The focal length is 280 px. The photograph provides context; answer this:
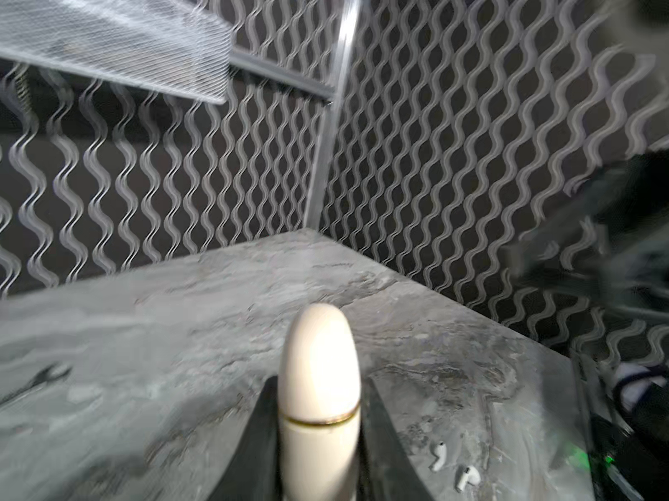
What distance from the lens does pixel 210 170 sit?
0.615m

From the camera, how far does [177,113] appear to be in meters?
0.517

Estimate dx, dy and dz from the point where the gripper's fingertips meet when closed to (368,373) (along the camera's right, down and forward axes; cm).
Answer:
(5.3, 12.4, 33.3)

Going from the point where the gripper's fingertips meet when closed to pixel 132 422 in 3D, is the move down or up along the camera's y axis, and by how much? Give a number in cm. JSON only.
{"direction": "down", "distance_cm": 12.1}

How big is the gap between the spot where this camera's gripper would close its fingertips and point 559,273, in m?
0.113

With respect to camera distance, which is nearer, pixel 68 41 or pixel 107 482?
pixel 107 482

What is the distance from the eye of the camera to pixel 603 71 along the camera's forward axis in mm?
501

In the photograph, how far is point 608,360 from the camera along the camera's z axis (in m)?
0.594

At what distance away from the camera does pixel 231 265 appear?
605mm

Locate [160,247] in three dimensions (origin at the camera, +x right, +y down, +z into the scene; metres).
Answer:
(-0.371, -0.007, 0.583)

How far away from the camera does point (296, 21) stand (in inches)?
25.57

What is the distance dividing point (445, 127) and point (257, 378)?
0.644 m

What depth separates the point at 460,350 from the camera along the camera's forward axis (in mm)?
530

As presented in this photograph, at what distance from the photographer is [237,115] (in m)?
0.617

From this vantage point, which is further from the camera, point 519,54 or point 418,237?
point 418,237

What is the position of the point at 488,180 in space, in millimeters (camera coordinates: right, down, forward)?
(346, -149, 641)

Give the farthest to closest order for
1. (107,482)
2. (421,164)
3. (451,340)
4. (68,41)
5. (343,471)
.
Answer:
(421,164) > (451,340) > (68,41) > (107,482) > (343,471)

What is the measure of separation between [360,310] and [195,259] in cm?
36.4

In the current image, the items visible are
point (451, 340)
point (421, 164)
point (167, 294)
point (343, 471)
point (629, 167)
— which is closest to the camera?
point (343, 471)

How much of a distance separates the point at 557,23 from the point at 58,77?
0.847 m

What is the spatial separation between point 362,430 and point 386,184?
2.498ft

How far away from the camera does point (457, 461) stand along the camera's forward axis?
345mm

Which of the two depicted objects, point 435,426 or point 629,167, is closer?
point 629,167

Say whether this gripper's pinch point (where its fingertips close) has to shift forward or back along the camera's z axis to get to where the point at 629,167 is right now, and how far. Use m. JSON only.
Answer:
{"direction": "forward", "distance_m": 0.033}

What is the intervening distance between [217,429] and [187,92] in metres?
0.413

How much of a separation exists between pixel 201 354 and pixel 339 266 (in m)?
0.399

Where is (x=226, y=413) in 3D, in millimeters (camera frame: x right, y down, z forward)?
(-124, 173, 325)
